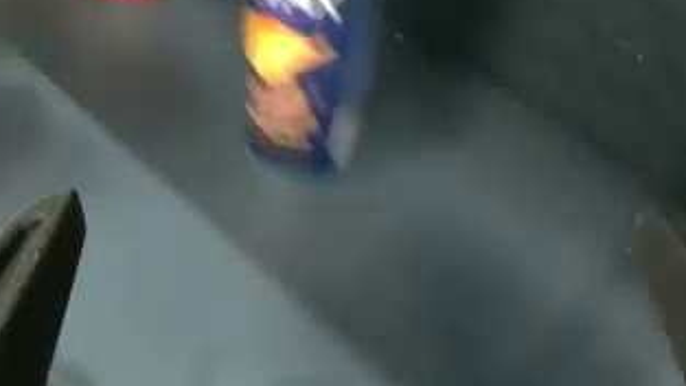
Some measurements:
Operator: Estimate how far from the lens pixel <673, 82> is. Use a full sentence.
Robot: Pixel <673, 82> is at a depth of 0.377 meters.
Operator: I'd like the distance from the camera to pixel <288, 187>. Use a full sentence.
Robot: Pixel <288, 187> is at a depth of 0.418 meters.
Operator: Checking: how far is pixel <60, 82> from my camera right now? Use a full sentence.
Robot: In camera coordinates, pixel <60, 82> has a depth of 0.452 meters.
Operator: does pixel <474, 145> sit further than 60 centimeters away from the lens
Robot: No
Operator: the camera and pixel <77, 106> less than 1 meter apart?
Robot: Yes
